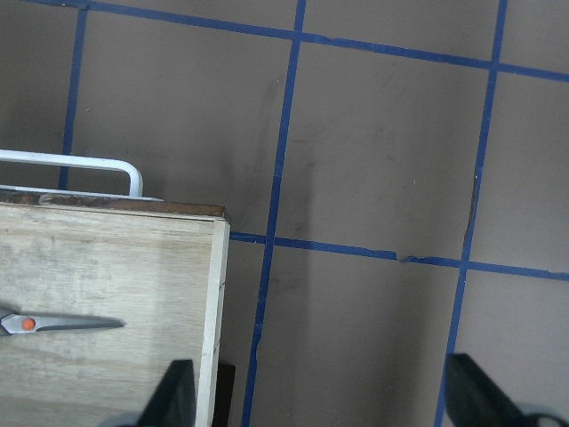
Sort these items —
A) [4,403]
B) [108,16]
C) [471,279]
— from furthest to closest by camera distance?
[471,279], [108,16], [4,403]

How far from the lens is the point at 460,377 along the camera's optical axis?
0.132 meters

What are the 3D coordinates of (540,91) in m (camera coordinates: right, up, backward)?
(0.303, 0.148, -0.490)

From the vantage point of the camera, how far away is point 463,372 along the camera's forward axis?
0.130m

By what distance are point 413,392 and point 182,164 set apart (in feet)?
1.297

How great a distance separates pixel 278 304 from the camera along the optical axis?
49.6cm

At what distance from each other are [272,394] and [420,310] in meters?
0.208

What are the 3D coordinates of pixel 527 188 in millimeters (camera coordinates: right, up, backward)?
(292, 33, -498)

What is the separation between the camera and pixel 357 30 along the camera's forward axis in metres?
0.477

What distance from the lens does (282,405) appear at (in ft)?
1.655

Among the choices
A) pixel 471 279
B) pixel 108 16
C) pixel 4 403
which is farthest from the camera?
pixel 471 279

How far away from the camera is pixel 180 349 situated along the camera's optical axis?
0.375m

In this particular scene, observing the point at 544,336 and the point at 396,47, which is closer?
the point at 396,47

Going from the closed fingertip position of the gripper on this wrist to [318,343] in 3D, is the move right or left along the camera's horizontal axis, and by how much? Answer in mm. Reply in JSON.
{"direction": "right", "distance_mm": 28}

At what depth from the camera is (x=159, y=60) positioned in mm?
470

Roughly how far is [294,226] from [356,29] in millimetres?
239

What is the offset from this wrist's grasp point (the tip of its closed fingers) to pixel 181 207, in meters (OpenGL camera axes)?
(-0.093, 0.064, -0.160)

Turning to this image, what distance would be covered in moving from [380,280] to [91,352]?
0.319 meters

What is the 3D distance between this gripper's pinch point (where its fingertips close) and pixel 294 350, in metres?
0.356

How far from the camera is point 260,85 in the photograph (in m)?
0.476

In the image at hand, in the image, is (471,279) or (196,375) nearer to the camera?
(196,375)

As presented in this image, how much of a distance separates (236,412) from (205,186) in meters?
0.276

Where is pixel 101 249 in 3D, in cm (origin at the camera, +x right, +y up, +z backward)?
(-16.8, -3.1, -37.7)

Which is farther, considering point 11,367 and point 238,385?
point 238,385

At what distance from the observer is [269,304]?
1.624ft

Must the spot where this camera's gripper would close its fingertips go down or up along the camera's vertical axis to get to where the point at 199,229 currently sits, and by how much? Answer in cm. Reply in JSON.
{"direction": "up", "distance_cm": 4.5}

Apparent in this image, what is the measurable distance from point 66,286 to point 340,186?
303mm
